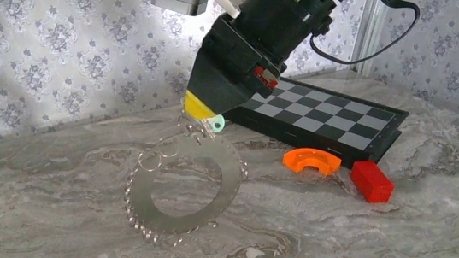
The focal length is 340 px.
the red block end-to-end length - 69 millimetres
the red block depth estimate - 463 millimetres
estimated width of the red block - 41 millimetres
